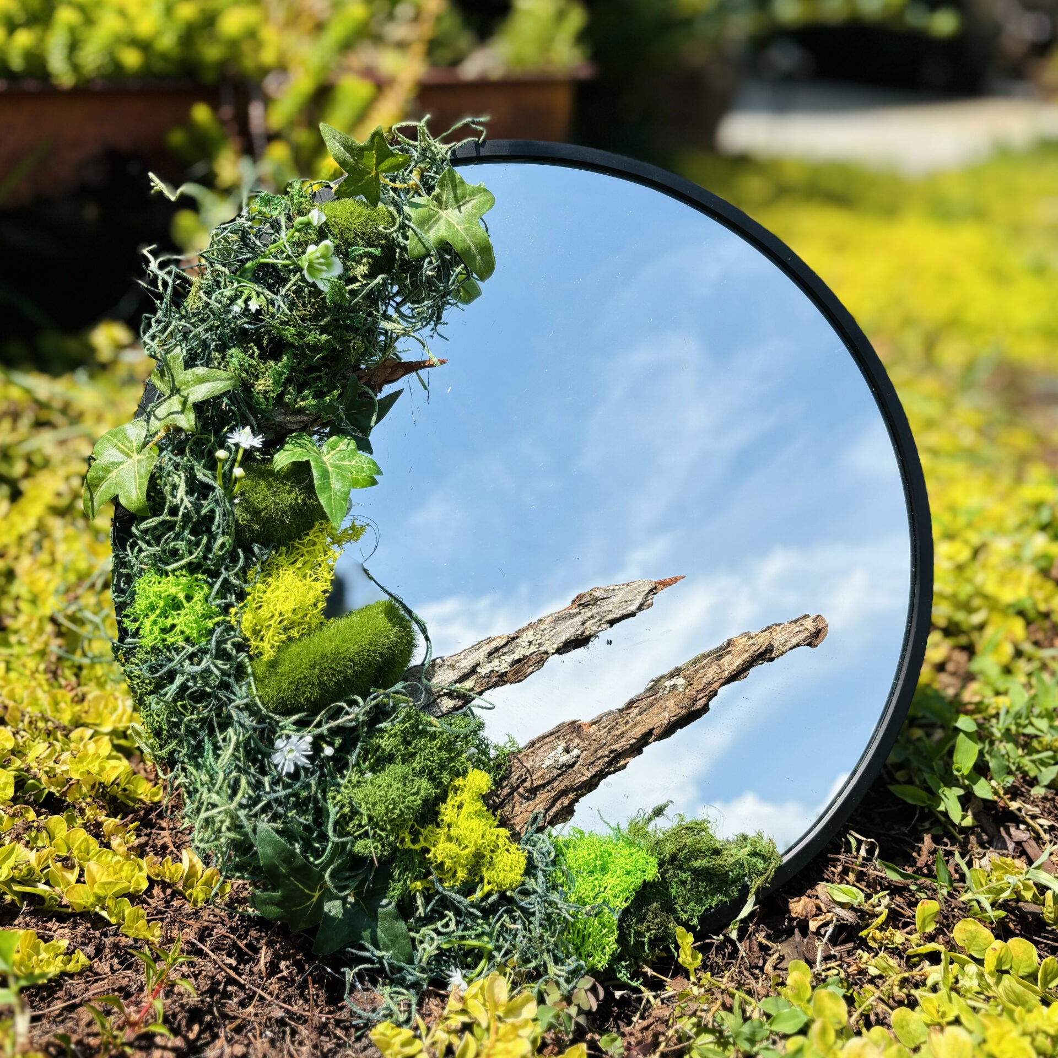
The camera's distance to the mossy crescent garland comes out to 481 mm.
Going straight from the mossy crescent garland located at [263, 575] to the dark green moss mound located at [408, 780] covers 88 mm.
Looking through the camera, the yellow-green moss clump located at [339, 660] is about 466 mm away.
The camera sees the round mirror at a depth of 523 mm.
